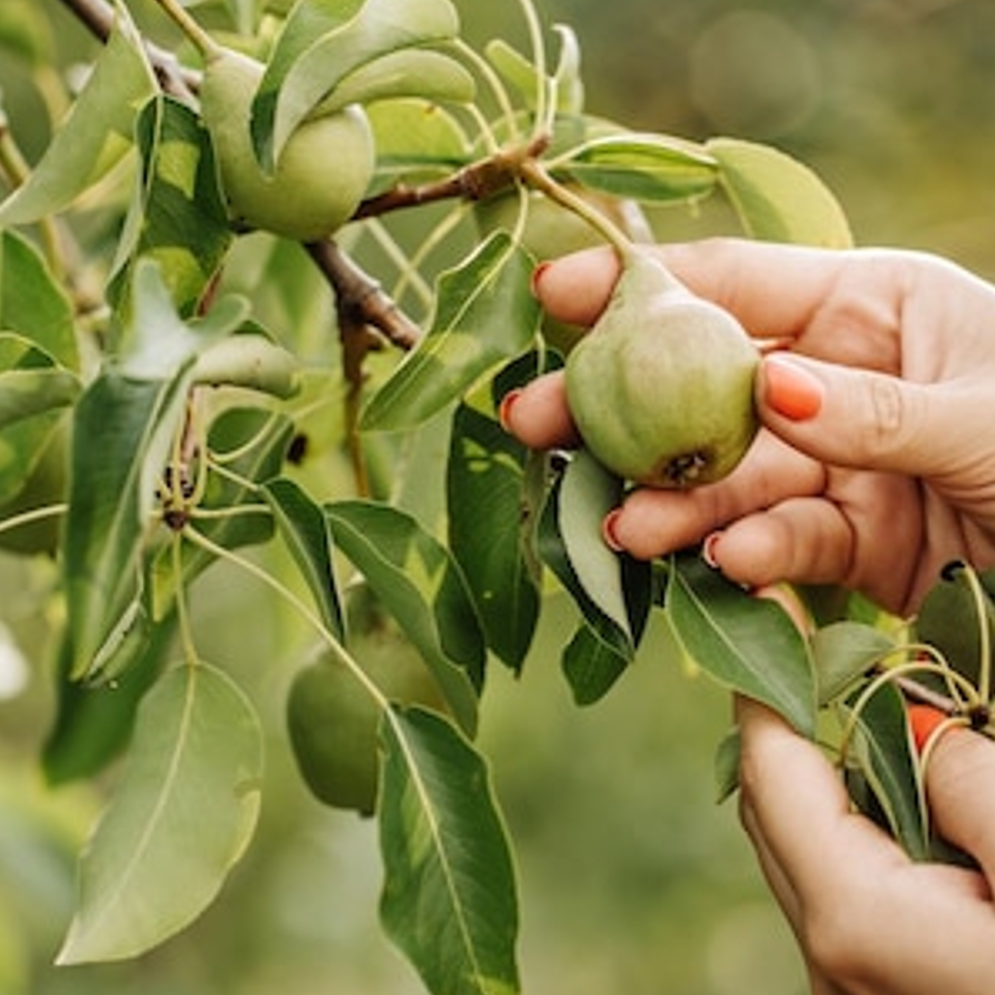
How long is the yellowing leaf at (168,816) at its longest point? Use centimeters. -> 7 cm end to end.
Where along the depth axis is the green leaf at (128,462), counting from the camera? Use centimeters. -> Close to 67 cm.
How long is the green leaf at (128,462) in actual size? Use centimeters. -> Somewhere around 9 cm.
